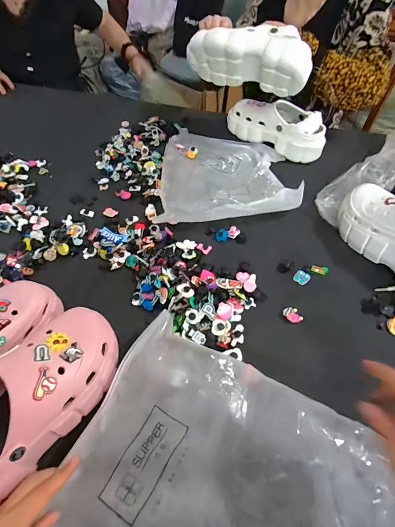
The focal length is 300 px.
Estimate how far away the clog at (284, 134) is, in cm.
76.2
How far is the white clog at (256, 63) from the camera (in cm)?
65.3
